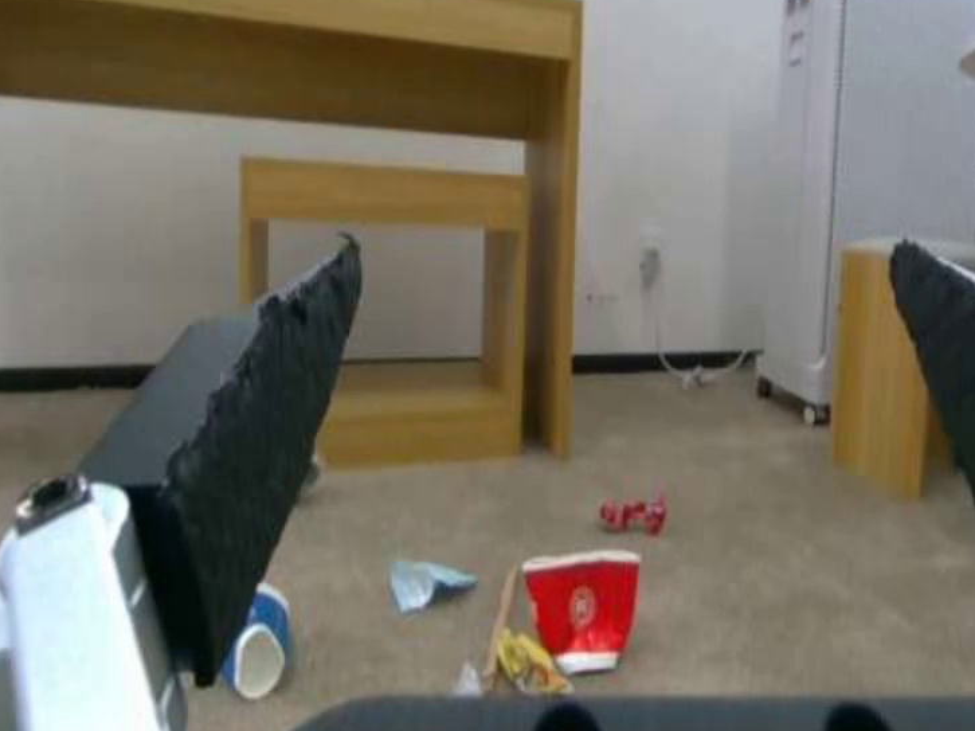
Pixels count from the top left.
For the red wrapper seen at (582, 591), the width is 13.8 cm.
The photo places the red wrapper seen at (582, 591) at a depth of 85.0 cm.
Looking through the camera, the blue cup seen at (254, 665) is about 75.2 cm away.
